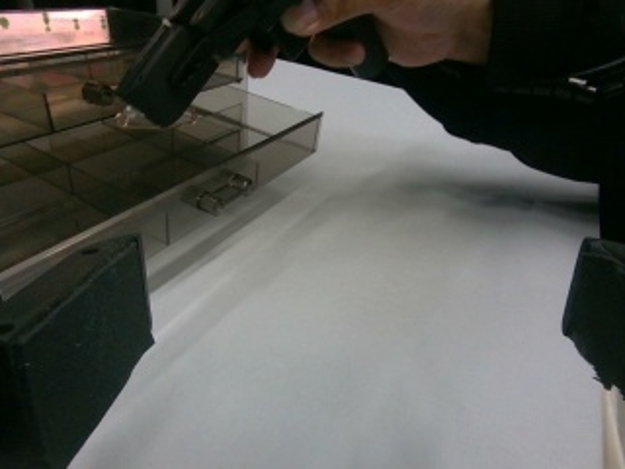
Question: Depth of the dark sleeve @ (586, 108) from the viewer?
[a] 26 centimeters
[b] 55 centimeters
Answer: [a] 26 centimeters

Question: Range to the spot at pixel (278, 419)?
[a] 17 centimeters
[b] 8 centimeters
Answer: [a] 17 centimeters

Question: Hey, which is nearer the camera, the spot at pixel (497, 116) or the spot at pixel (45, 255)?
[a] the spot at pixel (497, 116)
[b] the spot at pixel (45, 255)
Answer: [b] the spot at pixel (45, 255)

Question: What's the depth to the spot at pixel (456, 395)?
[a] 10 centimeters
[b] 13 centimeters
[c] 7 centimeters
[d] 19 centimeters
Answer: [d] 19 centimeters

